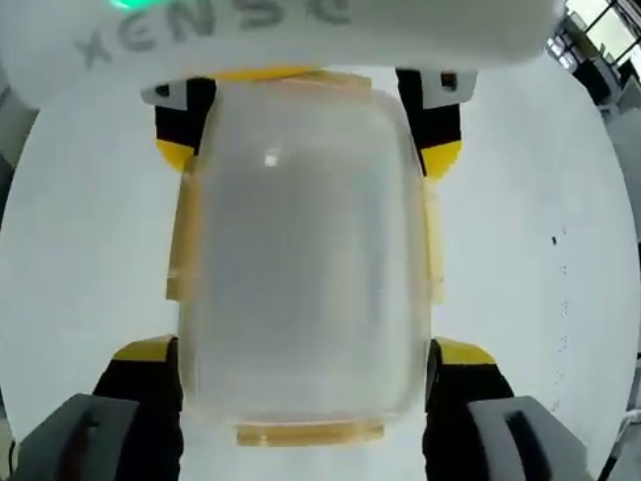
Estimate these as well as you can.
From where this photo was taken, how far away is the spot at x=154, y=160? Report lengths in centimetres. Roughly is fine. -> 17cm.
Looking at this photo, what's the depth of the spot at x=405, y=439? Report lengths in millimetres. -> 168mm.
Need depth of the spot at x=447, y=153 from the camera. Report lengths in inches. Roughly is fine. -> 4in.
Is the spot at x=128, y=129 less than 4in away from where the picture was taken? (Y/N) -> N.
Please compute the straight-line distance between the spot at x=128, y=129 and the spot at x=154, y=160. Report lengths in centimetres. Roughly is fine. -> 5cm.
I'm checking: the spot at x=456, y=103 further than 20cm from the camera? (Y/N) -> N.
